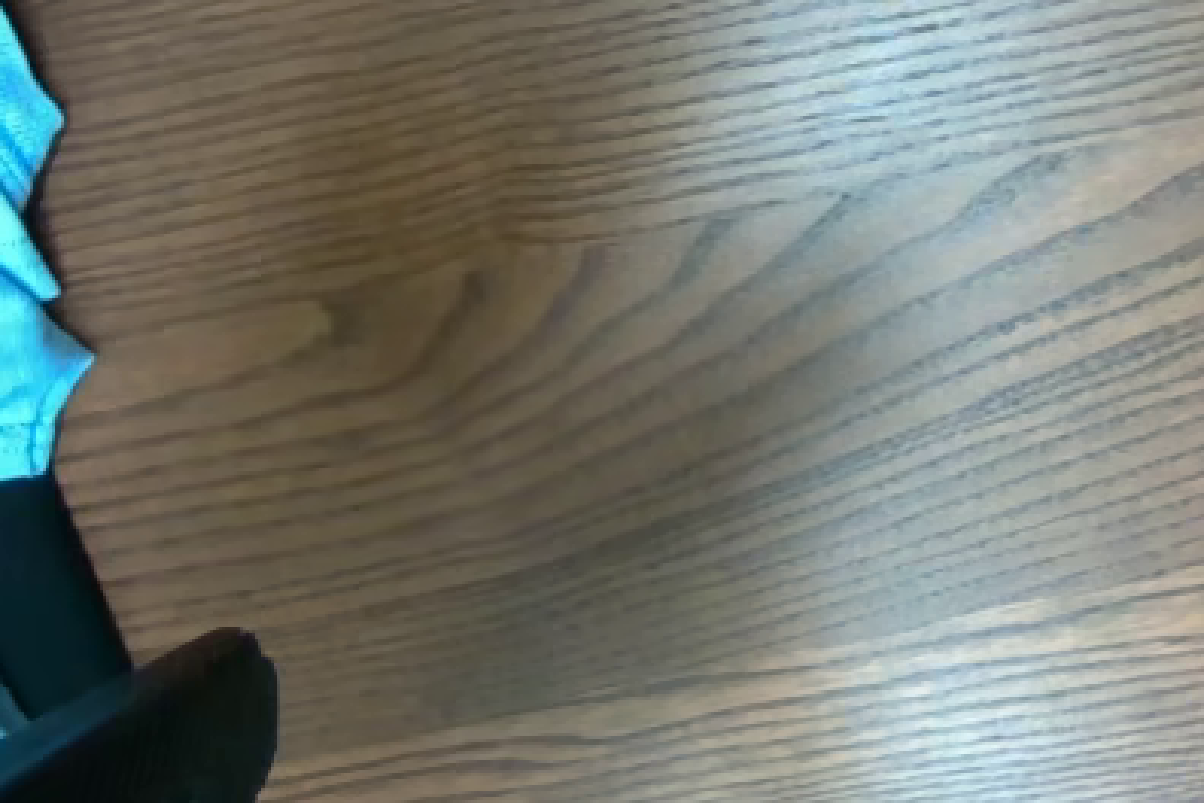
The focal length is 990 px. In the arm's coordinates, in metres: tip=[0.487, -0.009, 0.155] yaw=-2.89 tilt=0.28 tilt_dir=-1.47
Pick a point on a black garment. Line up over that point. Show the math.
Black garment: at (22, 588)
Spot straight below the gripper: (721, 358)
Gap right in the picture ≈ -0.177 m
Gap up in the picture ≈ -0.060 m
Picture right, in the arm's axes = (cos(yaw), sin(yaw)) = (cos(-2.89), sin(-2.89)) = (-0.969, -0.249)
Picture up, in the arm's axes = (-sin(yaw), cos(yaw)) = (0.249, -0.969)
Move = gap right × picture right + gap up × picture up = -0.177 × (-0.969, -0.249) + (-0.060) × (0.249, -0.969) = (0.157, 0.102) m
New position = tip + move = (0.487, -0.009) + (0.157, 0.102) = (0.644, 0.093) m
Distance to move = √(0.157² + 0.102²) = 0.187 m
Lined up to begin with (within 0.02 m)? 0.187 ≥ 0.02, so no
